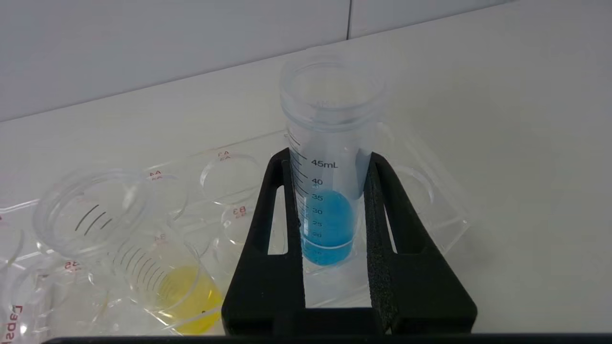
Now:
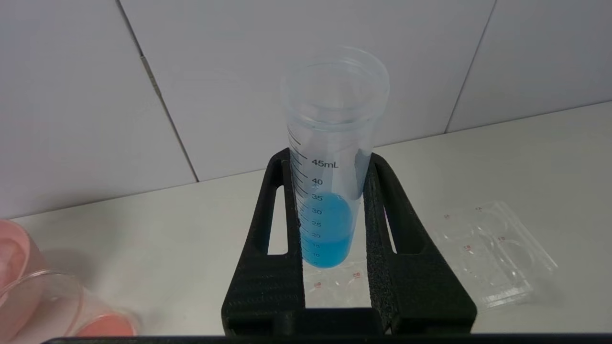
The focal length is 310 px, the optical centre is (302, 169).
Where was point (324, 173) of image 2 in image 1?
moved
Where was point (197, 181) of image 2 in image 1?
out of view
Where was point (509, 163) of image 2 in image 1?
[440, 70]
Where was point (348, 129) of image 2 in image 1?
moved
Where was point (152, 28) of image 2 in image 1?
out of view
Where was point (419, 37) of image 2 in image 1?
out of view
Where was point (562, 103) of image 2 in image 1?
out of view
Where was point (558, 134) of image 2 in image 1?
[507, 31]
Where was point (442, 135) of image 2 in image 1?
[349, 40]
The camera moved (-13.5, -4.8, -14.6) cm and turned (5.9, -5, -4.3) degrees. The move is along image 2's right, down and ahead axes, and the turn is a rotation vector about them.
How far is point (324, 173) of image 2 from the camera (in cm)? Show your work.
In image 1: it moved, so can't triangulate
Depth by eye ≈ 10.7 cm
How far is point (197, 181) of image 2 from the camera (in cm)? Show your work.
In image 1: out of view, so can't triangulate
Depth by eye ≈ 45.4 cm
